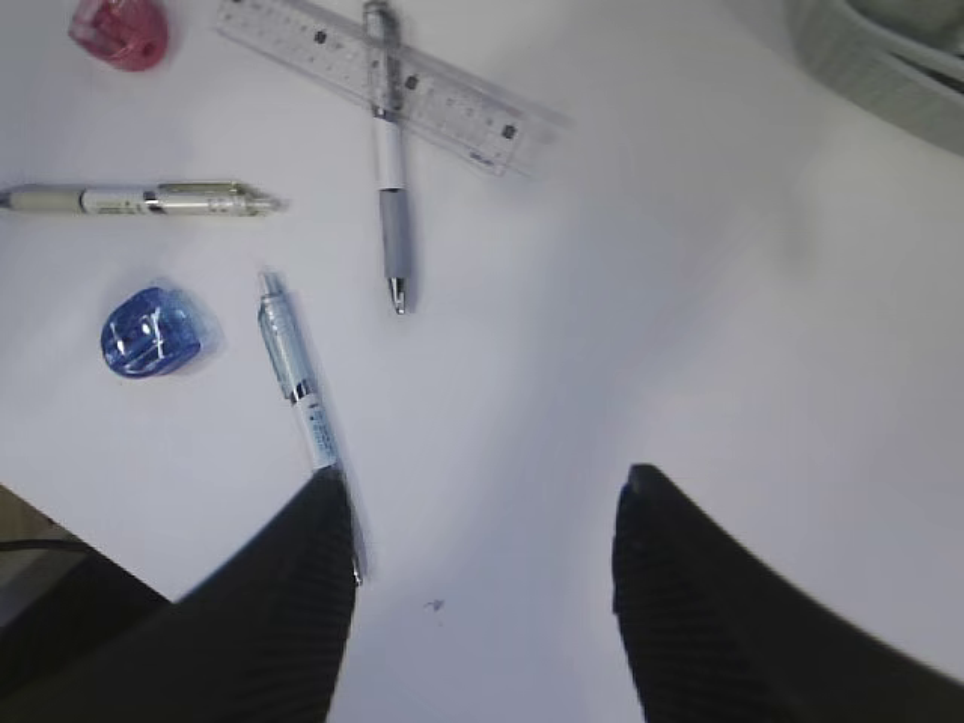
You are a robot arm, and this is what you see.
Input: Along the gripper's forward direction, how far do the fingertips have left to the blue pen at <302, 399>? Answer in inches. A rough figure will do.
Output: approx. 8 in
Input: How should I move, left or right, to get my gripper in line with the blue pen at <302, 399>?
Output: left
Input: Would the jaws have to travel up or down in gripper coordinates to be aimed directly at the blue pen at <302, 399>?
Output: down
